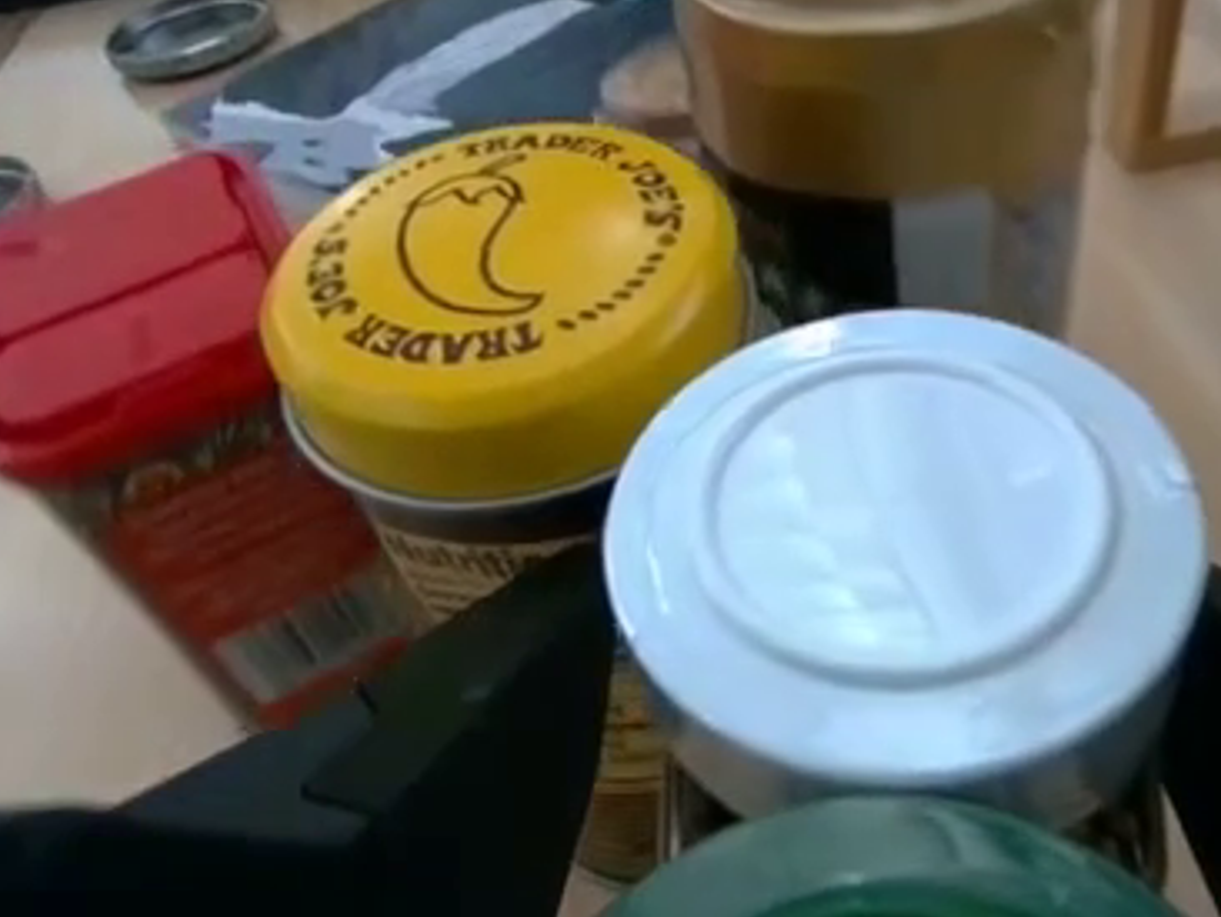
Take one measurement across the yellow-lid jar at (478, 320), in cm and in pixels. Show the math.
Real size ≈ 5.1 cm
Edges: (272, 365), (738, 265)
Size in pixels = √((738 − 272)² + (365 − 265)²) = 477 px
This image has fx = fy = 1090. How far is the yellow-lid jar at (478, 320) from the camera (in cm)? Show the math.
Depth = focal length × real size / size in pixels = 1090 × 5.1 / 477 = 11.7 cm
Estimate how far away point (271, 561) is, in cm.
16.5
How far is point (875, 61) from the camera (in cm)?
12.7
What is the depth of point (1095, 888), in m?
0.062
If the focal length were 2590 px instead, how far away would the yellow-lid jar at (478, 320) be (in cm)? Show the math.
Depth = focal length × real size / size in pixels = 2590 × 5.1 / 477 = 27.7 cm
